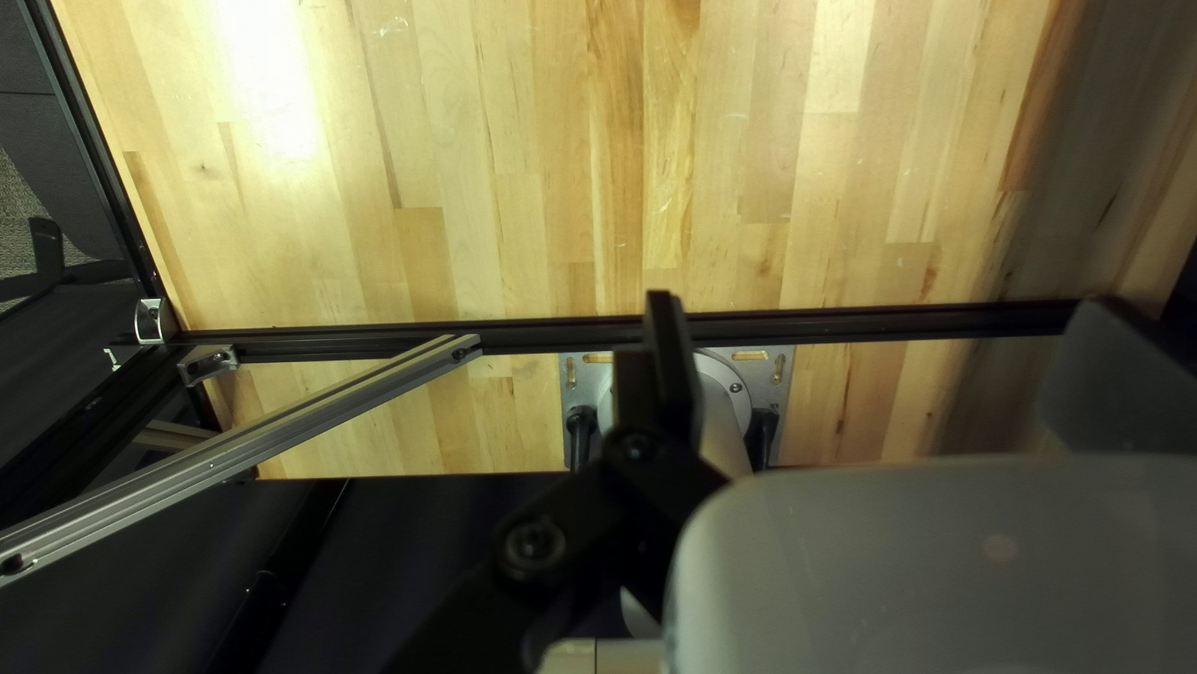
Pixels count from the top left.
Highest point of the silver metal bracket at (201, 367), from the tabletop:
4.7 cm
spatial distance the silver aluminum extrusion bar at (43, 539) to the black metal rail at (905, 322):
54.5 cm
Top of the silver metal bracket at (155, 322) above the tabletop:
1.9 cm
